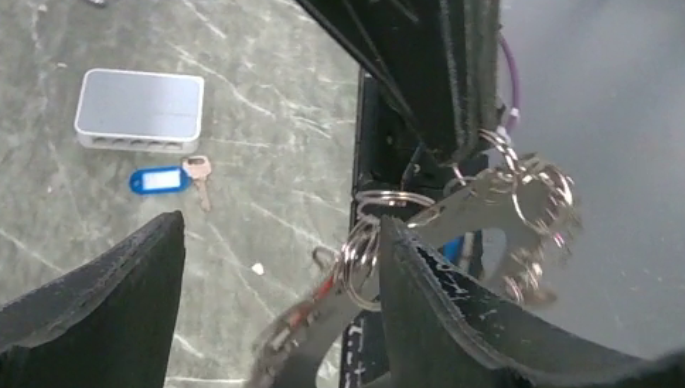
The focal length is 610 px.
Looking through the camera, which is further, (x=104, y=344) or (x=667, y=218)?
(x=667, y=218)

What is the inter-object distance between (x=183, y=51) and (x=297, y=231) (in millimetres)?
214

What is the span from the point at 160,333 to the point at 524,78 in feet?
1.98

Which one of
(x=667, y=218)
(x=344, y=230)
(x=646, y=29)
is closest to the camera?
(x=344, y=230)

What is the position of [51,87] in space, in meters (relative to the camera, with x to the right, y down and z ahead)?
(-0.262, -0.096, 0.529)

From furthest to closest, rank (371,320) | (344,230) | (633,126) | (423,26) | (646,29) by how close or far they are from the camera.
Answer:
1. (646,29)
2. (633,126)
3. (344,230)
4. (371,320)
5. (423,26)

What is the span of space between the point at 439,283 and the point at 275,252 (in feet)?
1.36

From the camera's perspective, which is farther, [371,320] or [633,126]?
[633,126]

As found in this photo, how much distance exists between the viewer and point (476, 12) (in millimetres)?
149

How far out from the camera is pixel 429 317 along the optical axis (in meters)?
0.09

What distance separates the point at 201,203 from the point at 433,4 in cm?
39.3

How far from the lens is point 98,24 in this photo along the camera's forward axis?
572mm

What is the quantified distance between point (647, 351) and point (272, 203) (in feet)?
1.12

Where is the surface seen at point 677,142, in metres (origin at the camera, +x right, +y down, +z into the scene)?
(0.355, -0.056, 0.667)

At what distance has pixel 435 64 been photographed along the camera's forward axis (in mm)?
156

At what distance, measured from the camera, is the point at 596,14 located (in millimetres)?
740

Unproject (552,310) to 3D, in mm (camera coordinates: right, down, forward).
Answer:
(177, 98, 536)

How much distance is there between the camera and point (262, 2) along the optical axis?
0.63 meters

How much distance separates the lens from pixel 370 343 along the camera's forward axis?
19.23 inches

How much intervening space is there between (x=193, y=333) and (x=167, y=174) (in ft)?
0.44

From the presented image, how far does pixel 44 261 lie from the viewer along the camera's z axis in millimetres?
459

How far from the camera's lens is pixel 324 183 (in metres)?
0.55

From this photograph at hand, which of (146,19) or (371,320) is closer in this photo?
(371,320)
